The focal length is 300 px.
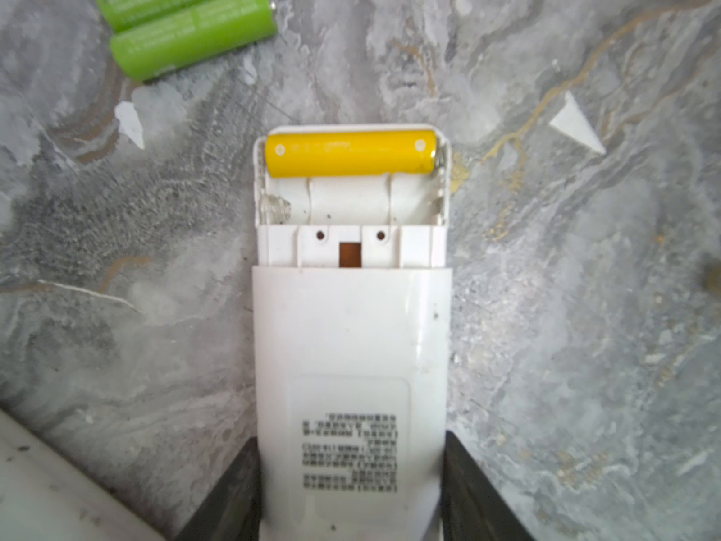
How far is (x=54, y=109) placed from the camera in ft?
0.284

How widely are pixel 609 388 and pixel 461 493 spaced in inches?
2.58

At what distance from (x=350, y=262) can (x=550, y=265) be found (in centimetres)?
6.4

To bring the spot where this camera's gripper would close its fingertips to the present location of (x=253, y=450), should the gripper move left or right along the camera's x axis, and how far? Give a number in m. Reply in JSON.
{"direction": "left", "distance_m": 0.026}

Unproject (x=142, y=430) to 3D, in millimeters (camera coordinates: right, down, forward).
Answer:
(-72, 49, 96)

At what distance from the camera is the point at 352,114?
3.56 inches

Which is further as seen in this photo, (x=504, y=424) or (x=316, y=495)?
(x=504, y=424)

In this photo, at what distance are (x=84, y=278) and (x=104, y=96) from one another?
0.052 metres

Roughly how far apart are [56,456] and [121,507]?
0.026 m

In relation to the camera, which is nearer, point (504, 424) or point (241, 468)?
point (241, 468)

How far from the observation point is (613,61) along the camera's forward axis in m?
0.093

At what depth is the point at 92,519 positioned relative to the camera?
84 millimetres

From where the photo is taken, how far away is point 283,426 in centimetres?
7.9

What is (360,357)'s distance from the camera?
77mm

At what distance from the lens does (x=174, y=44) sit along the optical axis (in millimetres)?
79

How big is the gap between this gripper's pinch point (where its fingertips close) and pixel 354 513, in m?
0.015

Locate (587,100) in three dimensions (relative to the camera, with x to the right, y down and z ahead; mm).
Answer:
(66, -47, 93)

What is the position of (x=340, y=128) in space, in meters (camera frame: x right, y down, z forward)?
(-0.006, -0.035, 0.082)

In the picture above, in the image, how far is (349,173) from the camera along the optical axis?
8.0 centimetres

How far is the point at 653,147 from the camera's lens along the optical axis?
9.5 centimetres

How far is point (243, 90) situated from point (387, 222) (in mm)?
56

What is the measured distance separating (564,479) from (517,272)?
0.226ft

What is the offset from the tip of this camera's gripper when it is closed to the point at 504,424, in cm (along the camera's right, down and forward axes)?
(5.2, -0.6, 0.8)

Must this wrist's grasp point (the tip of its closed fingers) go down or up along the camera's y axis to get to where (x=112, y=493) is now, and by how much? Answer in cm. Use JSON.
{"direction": "down", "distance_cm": 1.7}

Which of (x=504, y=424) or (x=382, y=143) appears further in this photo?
(x=504, y=424)
